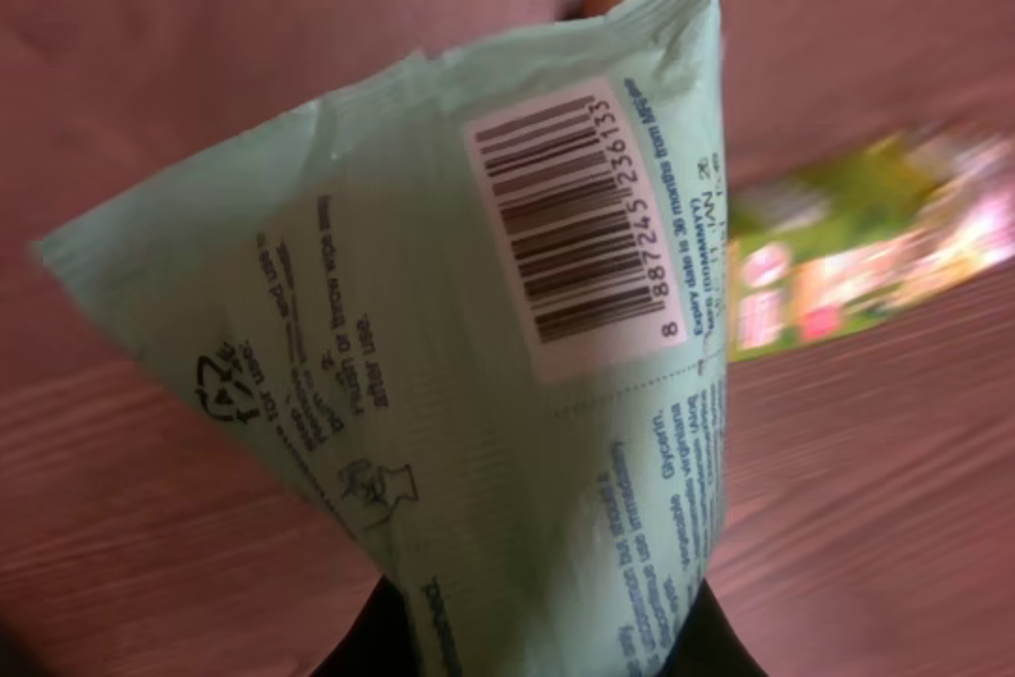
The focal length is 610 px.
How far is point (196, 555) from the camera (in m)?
0.281
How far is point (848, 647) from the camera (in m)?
0.339
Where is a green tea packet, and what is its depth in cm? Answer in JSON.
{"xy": [893, 219], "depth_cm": 23.8}
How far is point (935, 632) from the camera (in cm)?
34.3
